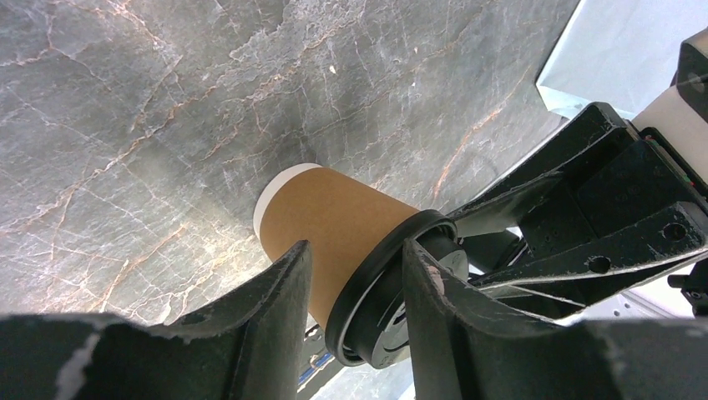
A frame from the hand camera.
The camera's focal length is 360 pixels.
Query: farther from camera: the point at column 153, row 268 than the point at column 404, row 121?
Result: No.
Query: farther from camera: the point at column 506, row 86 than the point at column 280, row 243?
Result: Yes.
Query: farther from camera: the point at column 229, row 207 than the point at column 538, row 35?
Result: No.
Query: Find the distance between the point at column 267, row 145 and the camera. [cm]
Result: 19.3 cm.
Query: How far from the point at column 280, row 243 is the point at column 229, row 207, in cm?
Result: 3.6 cm.
